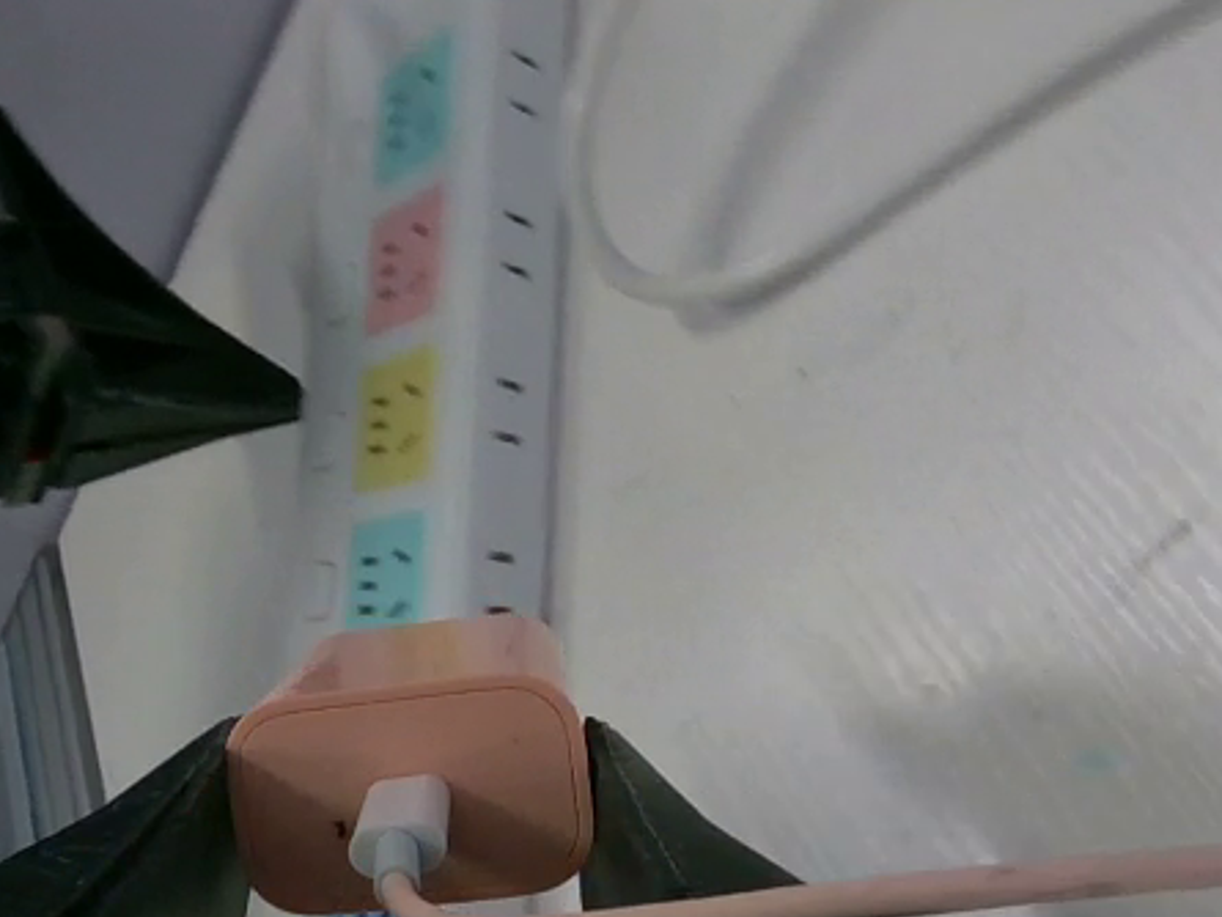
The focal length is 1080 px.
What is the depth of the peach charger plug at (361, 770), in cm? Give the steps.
Real size ≈ 4.2 cm
Edges: (232, 785), (587, 746)
Size in pixels = √((587 - 232)² + (785 - 746)²) = 357 px
Distance from the camera = focal length × real size / size in pixels = 1080 × 4.2 / 357 = 12.7 cm
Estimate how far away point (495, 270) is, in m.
0.268
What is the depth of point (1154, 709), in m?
0.161
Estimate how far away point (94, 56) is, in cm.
41.5
